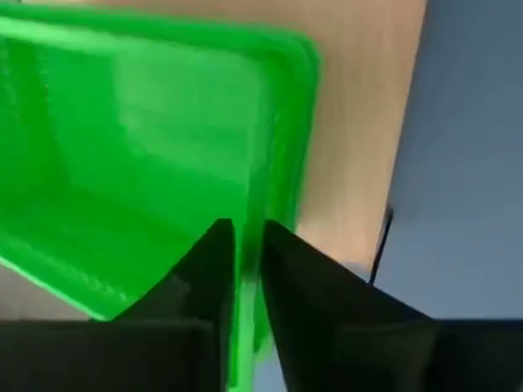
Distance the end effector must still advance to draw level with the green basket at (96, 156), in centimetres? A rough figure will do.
10 centimetres
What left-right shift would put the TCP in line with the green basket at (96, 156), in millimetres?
68 millimetres to the left
